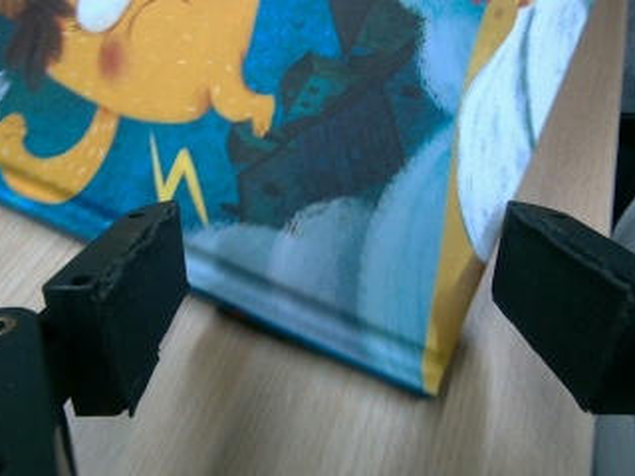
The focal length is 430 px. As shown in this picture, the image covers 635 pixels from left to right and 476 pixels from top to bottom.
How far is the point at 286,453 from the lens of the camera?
0.10 m

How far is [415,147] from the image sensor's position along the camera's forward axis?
9.8 centimetres

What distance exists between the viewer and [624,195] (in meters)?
0.23

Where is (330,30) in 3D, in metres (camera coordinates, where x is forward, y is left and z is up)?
(0.104, -0.003, 0.050)

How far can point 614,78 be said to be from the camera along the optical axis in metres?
0.17

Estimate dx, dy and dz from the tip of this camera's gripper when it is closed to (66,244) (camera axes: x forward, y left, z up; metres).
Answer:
(0.007, 0.078, 0.000)

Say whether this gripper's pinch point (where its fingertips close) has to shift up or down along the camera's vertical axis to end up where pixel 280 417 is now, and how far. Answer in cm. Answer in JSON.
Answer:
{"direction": "down", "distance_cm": 4.1}

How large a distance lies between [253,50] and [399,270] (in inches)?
2.60

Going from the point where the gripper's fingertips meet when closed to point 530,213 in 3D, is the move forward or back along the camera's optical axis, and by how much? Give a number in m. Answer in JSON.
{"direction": "back", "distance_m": 0.029}

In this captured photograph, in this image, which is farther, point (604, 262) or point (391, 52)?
point (391, 52)

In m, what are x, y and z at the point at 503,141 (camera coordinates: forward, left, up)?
(0.096, -0.041, 0.021)

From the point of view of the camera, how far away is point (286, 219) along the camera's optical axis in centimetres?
10.0

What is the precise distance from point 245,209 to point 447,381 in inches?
2.62

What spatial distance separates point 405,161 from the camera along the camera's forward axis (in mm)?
98

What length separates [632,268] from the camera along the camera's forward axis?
6.4 cm

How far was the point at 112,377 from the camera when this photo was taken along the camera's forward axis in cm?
6.4

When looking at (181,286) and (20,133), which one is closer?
(181,286)

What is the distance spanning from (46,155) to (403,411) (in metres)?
0.12

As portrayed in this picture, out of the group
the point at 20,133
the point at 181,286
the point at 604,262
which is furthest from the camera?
the point at 20,133

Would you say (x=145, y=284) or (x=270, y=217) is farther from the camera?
(x=270, y=217)

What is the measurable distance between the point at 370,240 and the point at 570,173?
0.08m

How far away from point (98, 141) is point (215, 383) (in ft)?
0.26

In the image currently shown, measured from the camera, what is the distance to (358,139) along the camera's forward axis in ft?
0.33

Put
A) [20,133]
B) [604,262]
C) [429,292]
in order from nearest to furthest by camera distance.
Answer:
[604,262] < [429,292] < [20,133]

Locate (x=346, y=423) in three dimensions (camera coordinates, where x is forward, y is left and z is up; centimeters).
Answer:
(10.3, -0.7, -4.5)

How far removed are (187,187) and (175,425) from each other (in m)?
0.06

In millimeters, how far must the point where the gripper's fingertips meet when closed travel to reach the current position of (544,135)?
89
